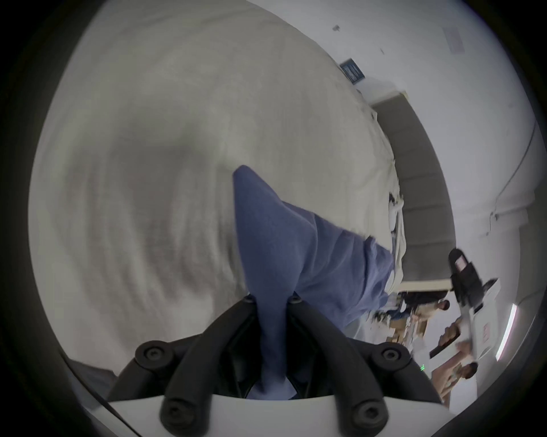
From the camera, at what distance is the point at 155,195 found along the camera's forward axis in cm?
9.1

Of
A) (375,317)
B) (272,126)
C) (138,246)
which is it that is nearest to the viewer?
(138,246)

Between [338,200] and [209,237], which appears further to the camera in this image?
[338,200]

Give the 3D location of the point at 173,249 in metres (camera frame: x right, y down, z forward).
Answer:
(-0.071, 0.021, 0.098)

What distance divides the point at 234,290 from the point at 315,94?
372mm

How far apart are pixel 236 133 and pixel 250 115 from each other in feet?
0.109

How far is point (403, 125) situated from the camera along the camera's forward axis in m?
0.627

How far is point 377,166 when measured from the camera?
1.529 ft

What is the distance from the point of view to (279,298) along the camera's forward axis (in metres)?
0.093

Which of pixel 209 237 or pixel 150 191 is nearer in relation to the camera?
pixel 150 191

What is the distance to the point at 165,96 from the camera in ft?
0.299

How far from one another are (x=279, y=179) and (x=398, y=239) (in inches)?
25.86

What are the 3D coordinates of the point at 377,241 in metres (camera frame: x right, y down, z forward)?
(0.282, 0.063, 0.383)

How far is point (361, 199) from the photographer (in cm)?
32.5

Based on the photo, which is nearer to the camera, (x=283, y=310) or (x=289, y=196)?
(x=283, y=310)

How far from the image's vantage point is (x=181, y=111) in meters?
0.103

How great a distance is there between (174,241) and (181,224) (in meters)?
0.013

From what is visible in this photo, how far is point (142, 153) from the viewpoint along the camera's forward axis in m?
0.084

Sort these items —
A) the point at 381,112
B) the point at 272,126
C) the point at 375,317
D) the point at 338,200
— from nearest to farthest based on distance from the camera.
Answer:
the point at 272,126
the point at 338,200
the point at 381,112
the point at 375,317

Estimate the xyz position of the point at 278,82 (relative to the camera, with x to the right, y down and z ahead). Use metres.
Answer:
(0.006, -0.209, 0.189)

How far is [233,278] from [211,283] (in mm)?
20

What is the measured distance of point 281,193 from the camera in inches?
6.72

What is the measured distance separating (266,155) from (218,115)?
0.212 feet
